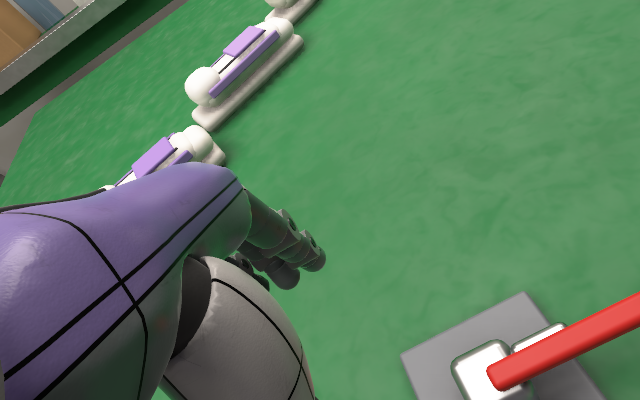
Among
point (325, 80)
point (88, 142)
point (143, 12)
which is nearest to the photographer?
point (325, 80)

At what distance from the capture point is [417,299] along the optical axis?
43.3 cm

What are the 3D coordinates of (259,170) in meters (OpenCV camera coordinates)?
(-0.099, -0.048, 0.698)

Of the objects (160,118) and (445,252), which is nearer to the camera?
(445,252)

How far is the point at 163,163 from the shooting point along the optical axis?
716 mm

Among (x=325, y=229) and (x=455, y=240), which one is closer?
(x=455, y=240)

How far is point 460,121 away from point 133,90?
101.4 centimetres

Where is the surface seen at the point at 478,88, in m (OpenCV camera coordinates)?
(0.210, -0.148, 0.567)

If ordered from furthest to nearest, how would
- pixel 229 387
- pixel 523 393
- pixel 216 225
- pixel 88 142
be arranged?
1. pixel 88 142
2. pixel 523 393
3. pixel 216 225
4. pixel 229 387

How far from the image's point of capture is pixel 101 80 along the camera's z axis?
1452mm

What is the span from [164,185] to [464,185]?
1.426ft

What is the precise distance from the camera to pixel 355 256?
50.3 centimetres

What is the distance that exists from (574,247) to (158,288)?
410 millimetres

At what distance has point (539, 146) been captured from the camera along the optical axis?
47.0cm

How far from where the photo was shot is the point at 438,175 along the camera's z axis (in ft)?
1.686

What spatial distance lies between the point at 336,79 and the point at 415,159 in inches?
10.70

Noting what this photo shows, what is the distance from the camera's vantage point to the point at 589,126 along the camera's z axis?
0.455 metres

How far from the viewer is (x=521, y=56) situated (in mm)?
564

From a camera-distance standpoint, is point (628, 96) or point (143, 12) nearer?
point (628, 96)

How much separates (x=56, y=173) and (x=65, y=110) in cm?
42.0

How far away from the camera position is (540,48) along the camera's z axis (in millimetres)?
556

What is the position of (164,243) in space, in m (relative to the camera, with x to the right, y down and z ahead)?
(-0.030, 0.008, 0.082)

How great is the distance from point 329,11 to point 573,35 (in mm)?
520
